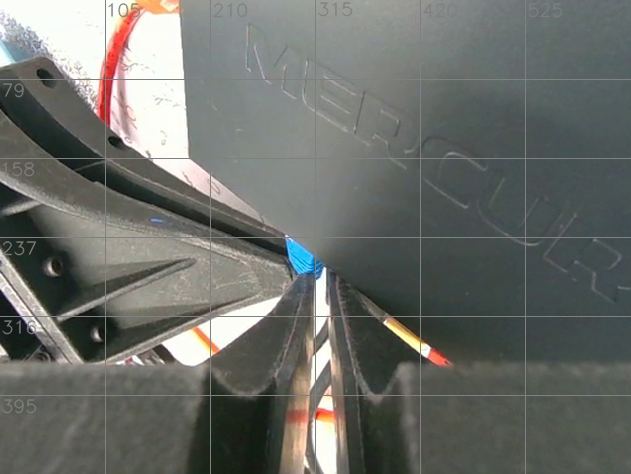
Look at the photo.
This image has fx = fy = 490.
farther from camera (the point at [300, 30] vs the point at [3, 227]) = The point at [3, 227]
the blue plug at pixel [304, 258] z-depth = 5.9 inches
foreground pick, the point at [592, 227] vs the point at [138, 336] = The point at [592, 227]
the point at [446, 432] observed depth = 1.3 inches
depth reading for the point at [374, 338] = 3.7 inches
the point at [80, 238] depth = 5.9 inches
